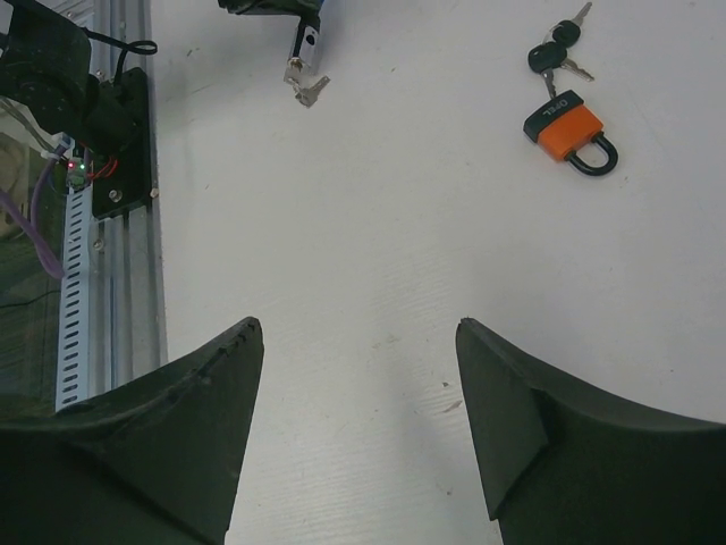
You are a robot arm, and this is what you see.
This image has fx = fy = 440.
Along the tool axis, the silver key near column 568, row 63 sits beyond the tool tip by 11.9 inches.
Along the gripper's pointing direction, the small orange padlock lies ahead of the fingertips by 8.9 inches.
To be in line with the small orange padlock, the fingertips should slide 6.1 inches to the right.
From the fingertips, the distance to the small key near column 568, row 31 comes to 14.8 inches.
